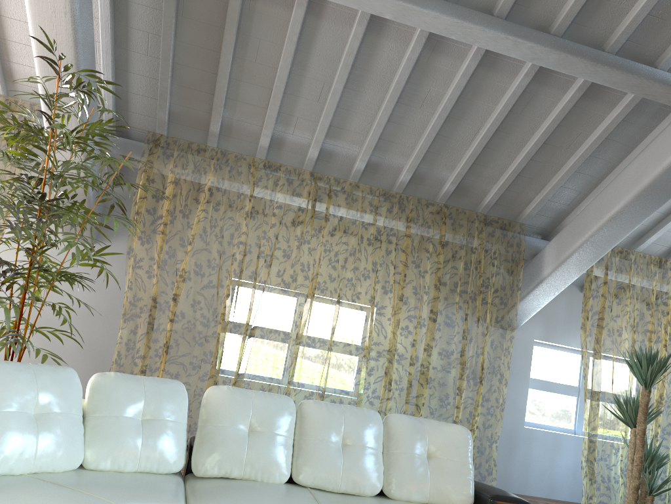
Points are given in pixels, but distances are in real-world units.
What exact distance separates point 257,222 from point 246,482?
27.9 feet

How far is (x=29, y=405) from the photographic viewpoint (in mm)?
2323

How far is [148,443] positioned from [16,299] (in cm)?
331

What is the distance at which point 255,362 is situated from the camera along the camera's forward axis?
29.6 ft

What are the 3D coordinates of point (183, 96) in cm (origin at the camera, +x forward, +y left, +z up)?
(466, 122, 124)

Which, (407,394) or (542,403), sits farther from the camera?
(407,394)

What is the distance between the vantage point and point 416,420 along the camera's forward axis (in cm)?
315

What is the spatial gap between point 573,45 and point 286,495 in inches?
133

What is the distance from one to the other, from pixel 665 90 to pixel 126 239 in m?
4.61

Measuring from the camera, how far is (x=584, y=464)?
9575mm

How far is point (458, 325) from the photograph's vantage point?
1080cm

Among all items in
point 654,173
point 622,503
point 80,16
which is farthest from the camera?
point 622,503

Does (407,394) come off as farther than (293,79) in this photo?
Yes

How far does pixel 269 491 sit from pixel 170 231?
9161mm

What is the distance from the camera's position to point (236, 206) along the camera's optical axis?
10.9m

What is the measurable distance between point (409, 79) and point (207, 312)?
23.2 ft

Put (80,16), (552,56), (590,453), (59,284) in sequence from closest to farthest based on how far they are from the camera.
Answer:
1. (80,16)
2. (552,56)
3. (59,284)
4. (590,453)

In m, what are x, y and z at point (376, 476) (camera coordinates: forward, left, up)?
(2.91, -0.21, -1.12)

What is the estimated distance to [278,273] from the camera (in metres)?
10.7

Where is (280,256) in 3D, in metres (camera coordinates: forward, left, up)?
(11.00, 1.05, -0.09)

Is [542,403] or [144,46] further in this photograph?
[542,403]

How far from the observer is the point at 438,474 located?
2.98m

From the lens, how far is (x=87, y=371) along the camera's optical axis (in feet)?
17.2
